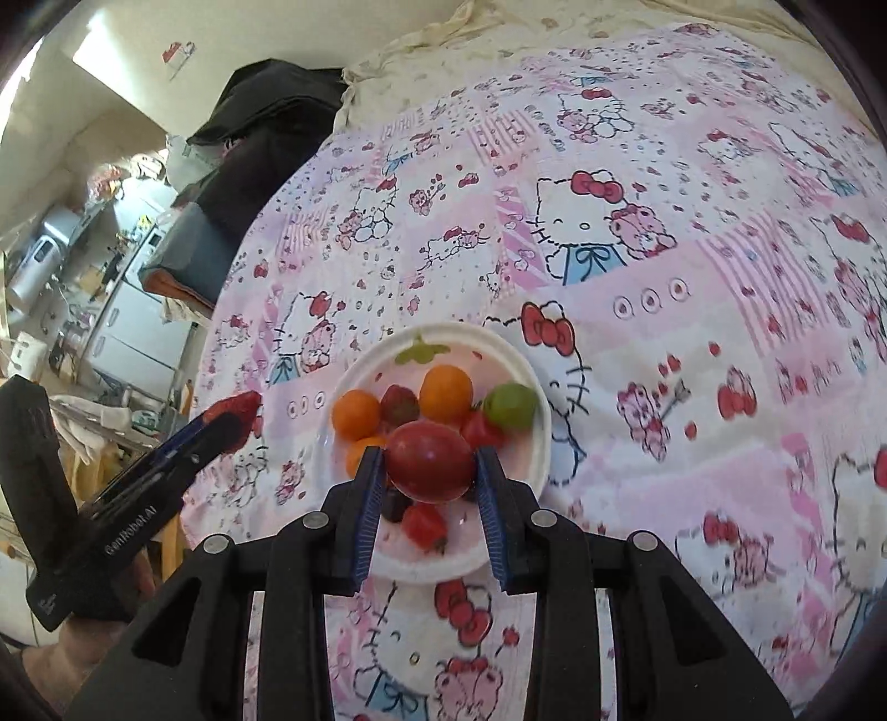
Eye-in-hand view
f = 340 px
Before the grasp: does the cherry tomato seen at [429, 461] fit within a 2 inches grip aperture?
yes

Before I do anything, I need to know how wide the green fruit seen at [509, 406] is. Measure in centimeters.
3.2 centimeters

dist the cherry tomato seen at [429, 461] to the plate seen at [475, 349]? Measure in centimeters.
15.7 centimeters

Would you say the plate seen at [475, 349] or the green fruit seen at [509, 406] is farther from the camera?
the plate

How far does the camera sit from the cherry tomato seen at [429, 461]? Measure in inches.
4.3 inches

